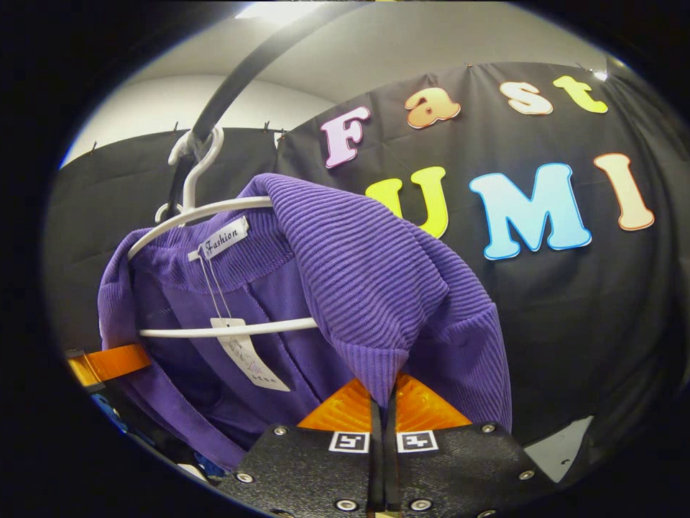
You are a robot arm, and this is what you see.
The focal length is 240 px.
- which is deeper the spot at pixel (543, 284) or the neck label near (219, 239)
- The spot at pixel (543, 284)
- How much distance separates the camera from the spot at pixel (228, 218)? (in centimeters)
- 15.2 cm
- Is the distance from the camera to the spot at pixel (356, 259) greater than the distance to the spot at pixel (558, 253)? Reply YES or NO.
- NO
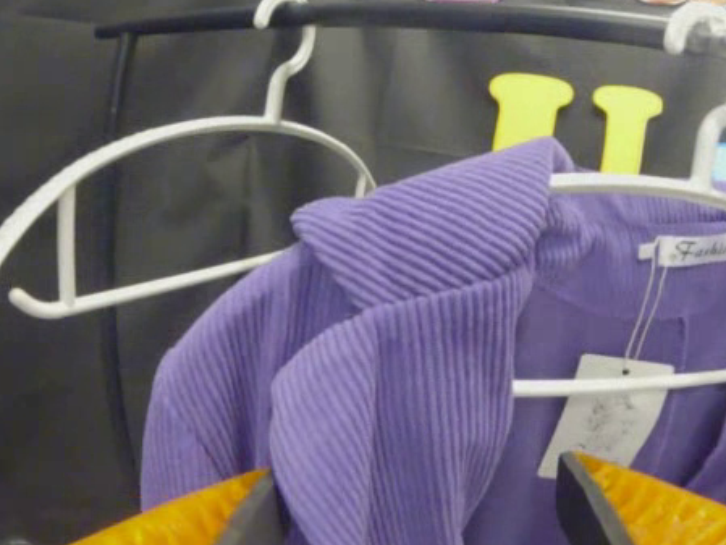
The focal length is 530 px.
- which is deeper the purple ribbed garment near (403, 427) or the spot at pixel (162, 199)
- The spot at pixel (162, 199)
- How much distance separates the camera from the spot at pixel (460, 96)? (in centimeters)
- 97.4 cm
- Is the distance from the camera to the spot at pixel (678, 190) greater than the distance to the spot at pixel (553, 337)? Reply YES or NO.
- NO
